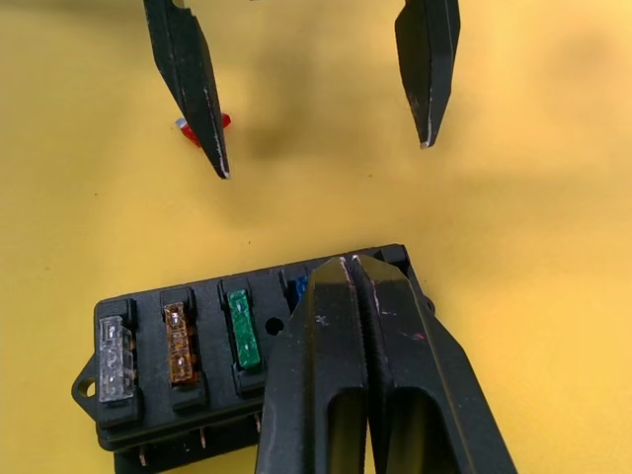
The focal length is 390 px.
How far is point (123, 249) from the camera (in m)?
0.140
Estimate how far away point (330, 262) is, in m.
0.098
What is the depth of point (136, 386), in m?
0.096
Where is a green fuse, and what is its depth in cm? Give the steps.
Pixel: (249, 355)
Endpoints: (235, 292), (251, 367)
Span in pixels = sqrt((251 - 235)^2 + (367 - 292)^2) = 77 px
True span ≈ 2.1 cm
Depth = focal length * true span / span in pixels = 390 * 2.1 / 77 = 10.6 cm
